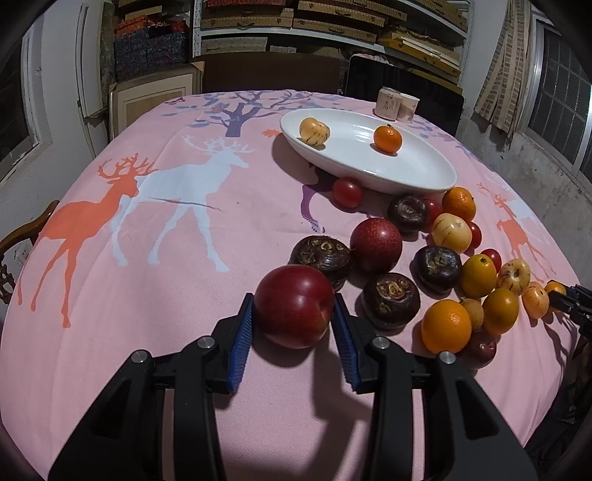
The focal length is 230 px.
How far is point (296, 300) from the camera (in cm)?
9.5
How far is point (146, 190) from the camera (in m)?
0.196
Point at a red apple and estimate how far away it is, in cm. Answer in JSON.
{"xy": [292, 304], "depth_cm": 9.4}
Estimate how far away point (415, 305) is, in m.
0.123
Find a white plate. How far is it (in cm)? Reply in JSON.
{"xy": [418, 169], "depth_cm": 28.8}
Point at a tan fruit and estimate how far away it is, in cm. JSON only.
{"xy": [473, 306], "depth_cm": 11.9}
